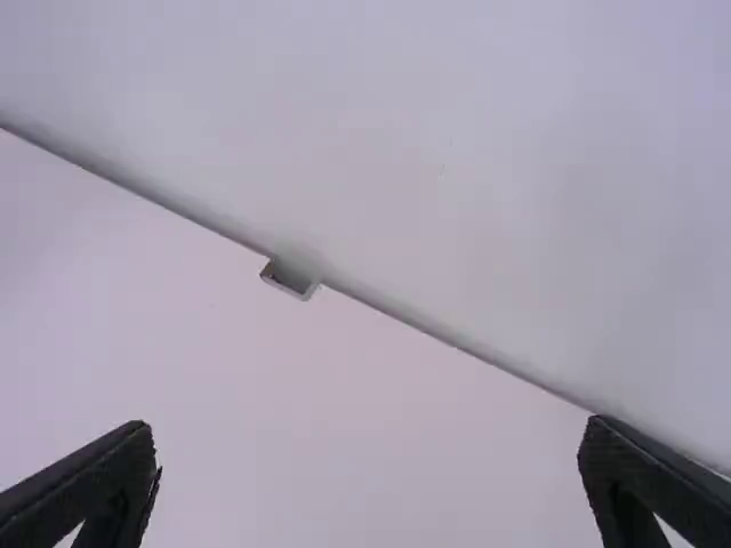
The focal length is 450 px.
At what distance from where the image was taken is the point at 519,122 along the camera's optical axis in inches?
12.97

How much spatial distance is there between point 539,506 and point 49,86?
70.1cm

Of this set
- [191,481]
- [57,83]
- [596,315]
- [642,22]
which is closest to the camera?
[642,22]

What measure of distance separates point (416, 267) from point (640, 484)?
1.326ft

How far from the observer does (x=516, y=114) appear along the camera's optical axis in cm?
32.7

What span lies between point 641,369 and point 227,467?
40.6 centimetres

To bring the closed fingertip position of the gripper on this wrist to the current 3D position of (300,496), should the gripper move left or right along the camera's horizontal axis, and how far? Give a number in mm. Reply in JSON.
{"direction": "left", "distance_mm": 59}

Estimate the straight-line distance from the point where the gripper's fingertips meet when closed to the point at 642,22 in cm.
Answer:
29.9

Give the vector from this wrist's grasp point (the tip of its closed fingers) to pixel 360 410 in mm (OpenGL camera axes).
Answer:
(-7, -96, -351)

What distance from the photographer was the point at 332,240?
1.641ft

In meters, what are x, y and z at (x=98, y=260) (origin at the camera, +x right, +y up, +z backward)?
(-0.295, 0.020, -0.490)

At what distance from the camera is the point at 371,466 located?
417mm

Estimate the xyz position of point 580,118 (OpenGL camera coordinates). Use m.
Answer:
(0.149, 0.113, -0.311)

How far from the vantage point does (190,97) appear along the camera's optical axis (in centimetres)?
44.3

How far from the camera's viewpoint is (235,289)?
50.0 cm

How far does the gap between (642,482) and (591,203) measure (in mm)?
317

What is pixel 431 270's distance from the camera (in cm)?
46.8

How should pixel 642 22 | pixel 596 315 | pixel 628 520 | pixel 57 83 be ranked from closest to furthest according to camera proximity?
pixel 628 520 < pixel 642 22 < pixel 596 315 < pixel 57 83

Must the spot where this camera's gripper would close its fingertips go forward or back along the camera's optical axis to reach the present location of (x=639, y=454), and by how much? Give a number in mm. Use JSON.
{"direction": "back", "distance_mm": 20}

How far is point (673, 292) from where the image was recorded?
37.1 cm

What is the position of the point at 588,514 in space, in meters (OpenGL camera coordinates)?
(0.213, -0.226, -0.426)

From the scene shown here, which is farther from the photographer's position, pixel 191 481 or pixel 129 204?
pixel 129 204

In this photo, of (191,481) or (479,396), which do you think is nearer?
(191,481)

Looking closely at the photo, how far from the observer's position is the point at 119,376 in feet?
1.39

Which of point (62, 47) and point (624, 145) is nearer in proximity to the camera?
point (624, 145)

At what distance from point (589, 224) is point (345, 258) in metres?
0.26

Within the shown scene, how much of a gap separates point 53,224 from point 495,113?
49.0 cm
